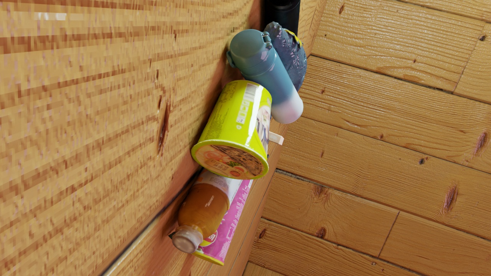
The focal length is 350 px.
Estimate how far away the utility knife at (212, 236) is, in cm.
60.3
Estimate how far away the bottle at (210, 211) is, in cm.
55.2
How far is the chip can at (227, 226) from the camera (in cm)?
73.8
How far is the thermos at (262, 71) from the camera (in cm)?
58.0
